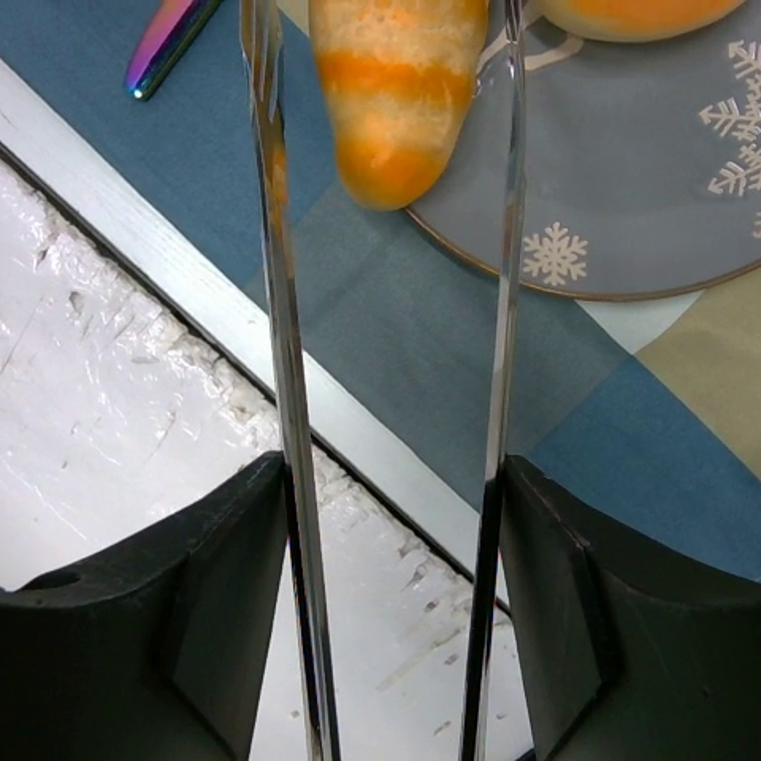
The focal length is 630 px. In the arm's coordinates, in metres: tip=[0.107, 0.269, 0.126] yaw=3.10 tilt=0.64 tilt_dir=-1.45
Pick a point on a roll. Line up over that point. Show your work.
Roll: pixel (397, 80)
Spot straight below the gripper: (430, 365)
Gap right in the image ≈ -0.007 m
Gap up in the image ≈ 0.101 m
Image right, in the arm's axes = (cos(yaw), sin(yaw)) = (cos(3.10), sin(3.10)) = (-0.999, 0.042)
Image up, in the arm's axes = (-sin(yaw), cos(yaw)) = (-0.042, -0.999)
Move = gap right · image right + gap up · image up = -0.007 · (-0.999, 0.042) + 0.101 · (-0.042, -0.999) = (0.003, -0.101) m
Target = tip + move = (0.107, 0.269) + (0.003, -0.101) = (0.110, 0.168) m
Length of the move = √(0.003² + (-0.101)²) = 0.101 m
Already lined up (within 0.02 m)? 0.101 ≥ 0.02, so no
